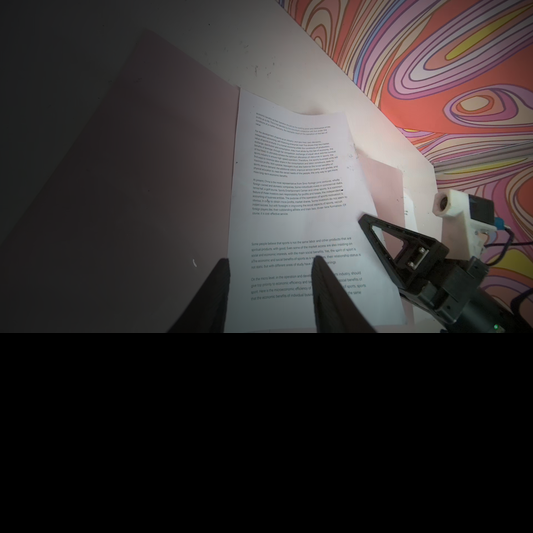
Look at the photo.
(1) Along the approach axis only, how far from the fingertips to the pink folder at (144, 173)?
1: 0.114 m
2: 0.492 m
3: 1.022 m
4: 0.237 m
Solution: 1
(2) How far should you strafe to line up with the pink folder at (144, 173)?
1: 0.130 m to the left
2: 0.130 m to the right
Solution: 1
